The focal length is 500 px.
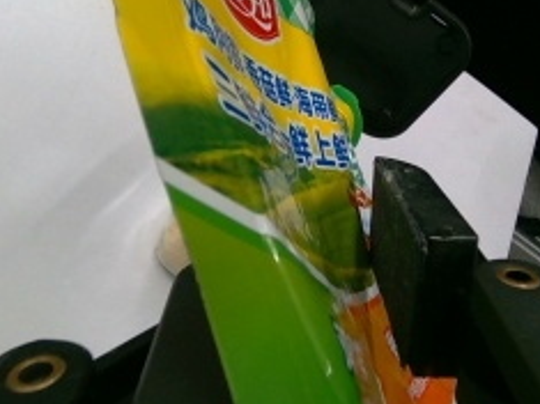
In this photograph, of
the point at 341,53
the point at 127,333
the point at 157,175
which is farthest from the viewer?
the point at 157,175

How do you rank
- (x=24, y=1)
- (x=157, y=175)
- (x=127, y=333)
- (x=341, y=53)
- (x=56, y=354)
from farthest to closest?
(x=24, y=1) > (x=157, y=175) > (x=127, y=333) > (x=341, y=53) > (x=56, y=354)

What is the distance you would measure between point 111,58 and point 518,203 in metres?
0.338

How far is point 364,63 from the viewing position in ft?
0.740

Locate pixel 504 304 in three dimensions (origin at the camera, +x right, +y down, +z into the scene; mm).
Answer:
(32, 14, 68)

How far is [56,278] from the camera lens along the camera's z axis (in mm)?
251

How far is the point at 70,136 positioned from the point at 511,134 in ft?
1.242

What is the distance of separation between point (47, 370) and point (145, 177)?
241mm

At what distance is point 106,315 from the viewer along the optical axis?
0.827ft

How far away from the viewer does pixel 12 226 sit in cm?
25.6

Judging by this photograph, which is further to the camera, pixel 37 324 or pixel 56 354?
pixel 37 324

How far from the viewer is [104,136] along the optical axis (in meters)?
0.300

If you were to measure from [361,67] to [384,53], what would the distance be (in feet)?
0.044

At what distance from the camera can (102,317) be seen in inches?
9.88

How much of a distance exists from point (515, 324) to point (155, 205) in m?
0.248

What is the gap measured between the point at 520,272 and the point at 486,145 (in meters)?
0.396

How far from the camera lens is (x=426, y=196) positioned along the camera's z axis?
3.53 inches

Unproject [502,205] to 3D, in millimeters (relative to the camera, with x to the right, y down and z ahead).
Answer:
(191, 3, 404)

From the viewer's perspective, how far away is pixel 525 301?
68 millimetres

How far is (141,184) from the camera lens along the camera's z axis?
0.294 metres

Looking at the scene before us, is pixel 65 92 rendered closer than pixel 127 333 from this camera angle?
No

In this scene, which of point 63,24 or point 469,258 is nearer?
point 469,258

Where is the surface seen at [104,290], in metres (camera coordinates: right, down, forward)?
(-0.084, 0.045, 0.258)
